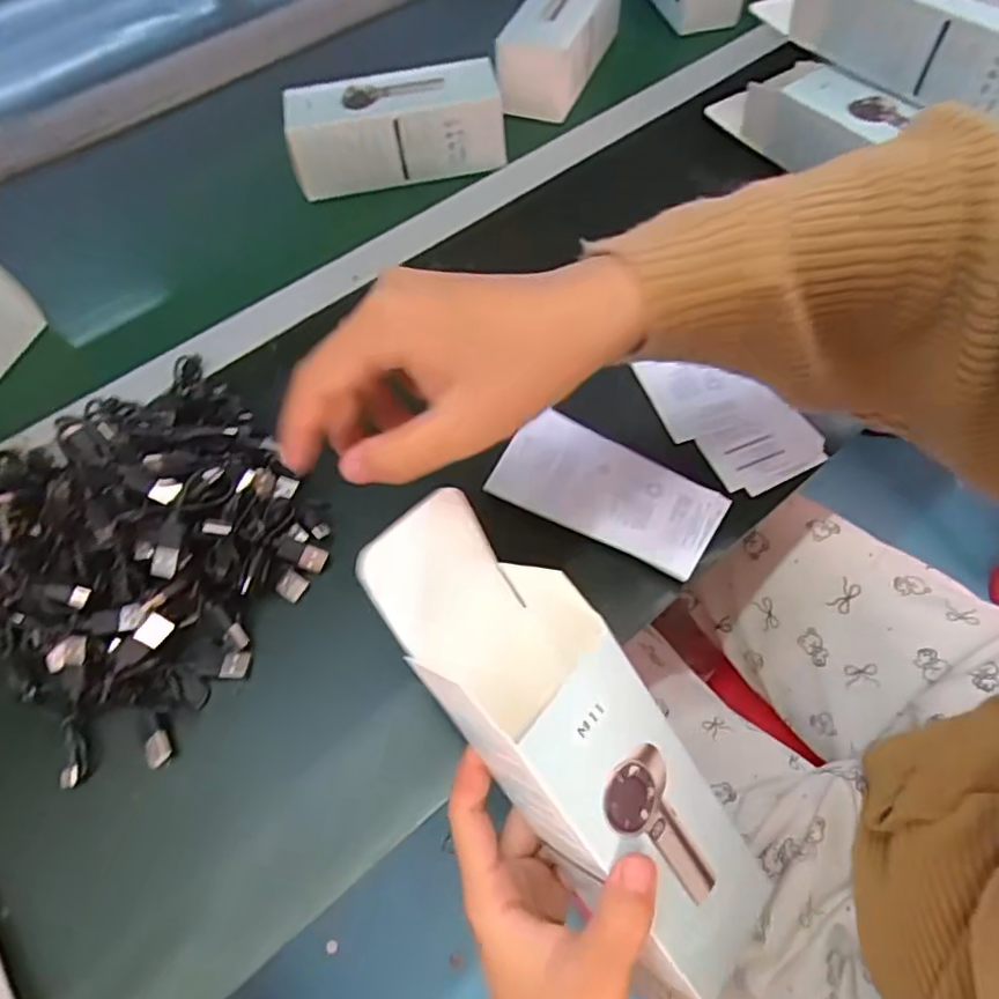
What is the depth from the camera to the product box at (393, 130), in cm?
51.2
